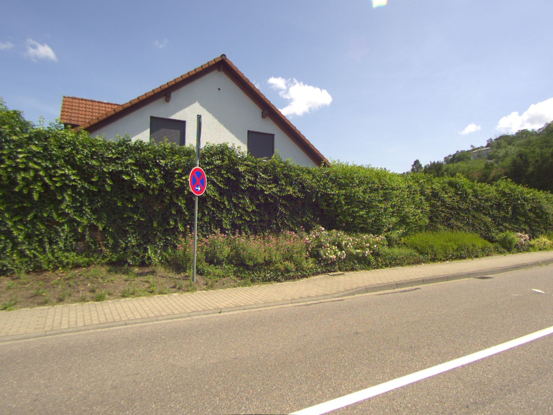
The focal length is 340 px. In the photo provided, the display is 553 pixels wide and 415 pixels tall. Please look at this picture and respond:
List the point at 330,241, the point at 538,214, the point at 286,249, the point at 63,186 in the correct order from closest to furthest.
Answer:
the point at 63,186 < the point at 286,249 < the point at 330,241 < the point at 538,214

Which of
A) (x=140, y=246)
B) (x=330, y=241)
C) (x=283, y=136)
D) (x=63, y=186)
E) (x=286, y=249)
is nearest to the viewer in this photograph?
(x=63, y=186)

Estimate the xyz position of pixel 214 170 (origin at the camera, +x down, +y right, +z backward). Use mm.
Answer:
(-922, -1610, -8798)

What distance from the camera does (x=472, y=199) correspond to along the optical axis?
1553 centimetres

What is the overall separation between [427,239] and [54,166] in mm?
10967

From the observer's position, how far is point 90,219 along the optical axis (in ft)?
24.1

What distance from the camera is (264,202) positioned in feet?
32.7

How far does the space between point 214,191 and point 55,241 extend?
370 cm

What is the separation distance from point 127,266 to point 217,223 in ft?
8.11

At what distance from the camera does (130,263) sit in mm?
7716

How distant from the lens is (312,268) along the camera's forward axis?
29.0 ft

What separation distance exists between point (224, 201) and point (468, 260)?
858cm

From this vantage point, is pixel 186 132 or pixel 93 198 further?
pixel 186 132

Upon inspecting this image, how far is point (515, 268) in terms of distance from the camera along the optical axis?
1084 cm

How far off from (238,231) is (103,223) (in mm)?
3432

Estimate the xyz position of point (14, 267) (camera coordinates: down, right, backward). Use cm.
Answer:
(115, -519, -648)

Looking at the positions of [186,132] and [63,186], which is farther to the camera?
[186,132]

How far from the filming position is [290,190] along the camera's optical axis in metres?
9.99

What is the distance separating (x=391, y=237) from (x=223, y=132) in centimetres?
801

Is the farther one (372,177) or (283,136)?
(283,136)

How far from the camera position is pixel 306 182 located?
33.7 feet

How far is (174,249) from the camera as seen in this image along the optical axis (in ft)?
26.9

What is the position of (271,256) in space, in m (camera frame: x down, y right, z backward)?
(1.14, -0.14, -8.27)
